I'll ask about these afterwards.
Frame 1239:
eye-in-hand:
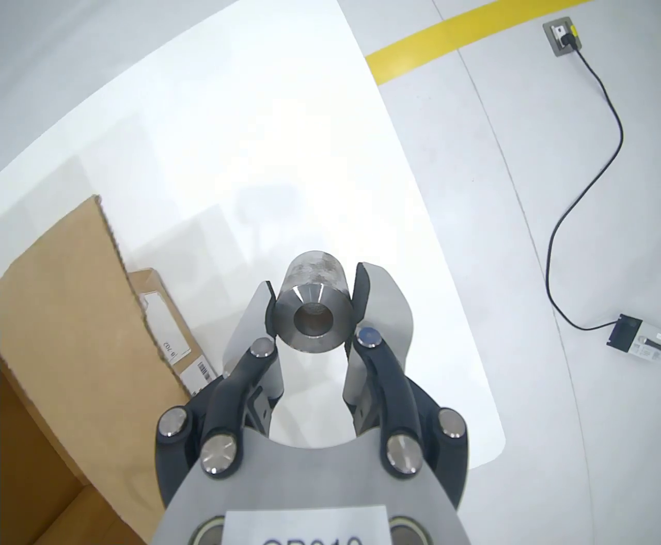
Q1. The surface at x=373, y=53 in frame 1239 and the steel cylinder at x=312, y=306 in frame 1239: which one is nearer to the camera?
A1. the steel cylinder at x=312, y=306 in frame 1239

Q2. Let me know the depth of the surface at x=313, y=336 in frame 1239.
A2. 11 cm

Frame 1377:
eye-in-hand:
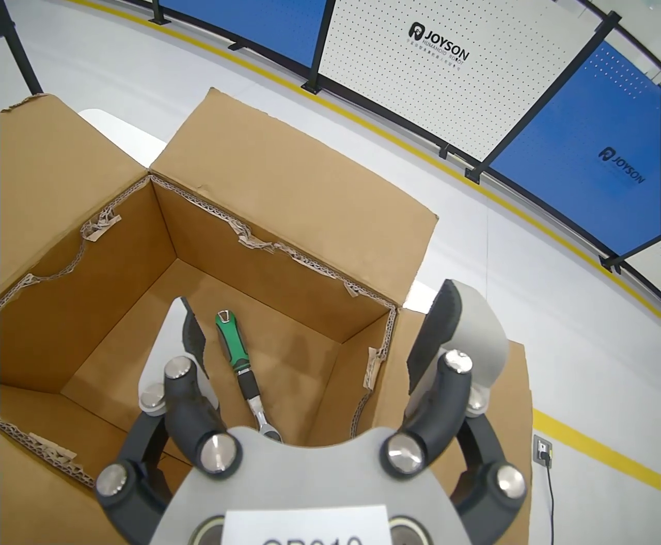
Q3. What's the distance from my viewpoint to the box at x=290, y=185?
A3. 27 cm

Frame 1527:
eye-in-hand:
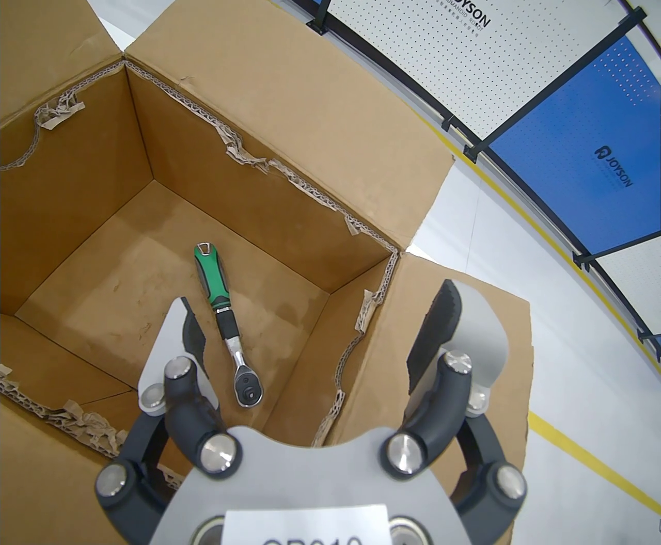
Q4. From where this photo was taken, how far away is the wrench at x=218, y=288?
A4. 29 cm

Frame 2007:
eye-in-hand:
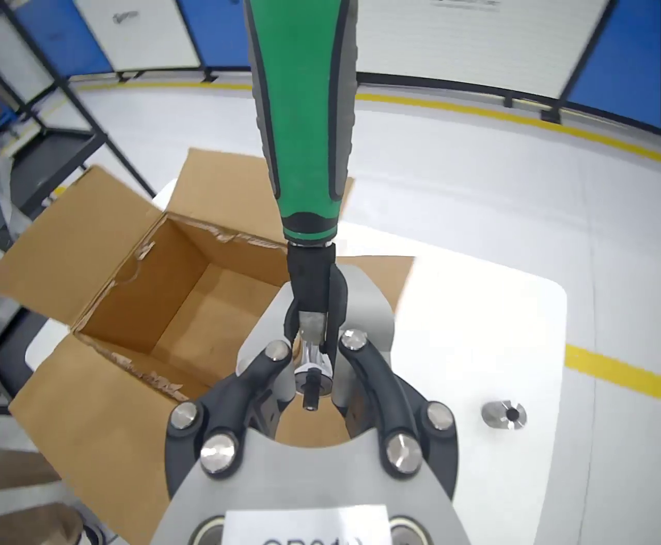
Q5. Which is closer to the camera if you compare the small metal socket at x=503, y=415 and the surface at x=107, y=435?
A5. the surface at x=107, y=435

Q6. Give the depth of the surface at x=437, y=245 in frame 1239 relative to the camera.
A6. 26 cm

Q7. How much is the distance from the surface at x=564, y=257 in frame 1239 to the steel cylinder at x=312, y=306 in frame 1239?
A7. 108 cm

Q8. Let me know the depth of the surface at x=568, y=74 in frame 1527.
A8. 124 cm

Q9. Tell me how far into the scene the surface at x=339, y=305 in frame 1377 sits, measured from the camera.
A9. 30 cm

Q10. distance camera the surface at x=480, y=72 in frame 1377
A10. 143 cm

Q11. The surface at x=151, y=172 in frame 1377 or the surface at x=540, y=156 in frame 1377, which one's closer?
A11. the surface at x=151, y=172 in frame 1377

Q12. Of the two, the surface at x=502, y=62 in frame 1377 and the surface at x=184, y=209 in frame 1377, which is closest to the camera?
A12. the surface at x=184, y=209 in frame 1377

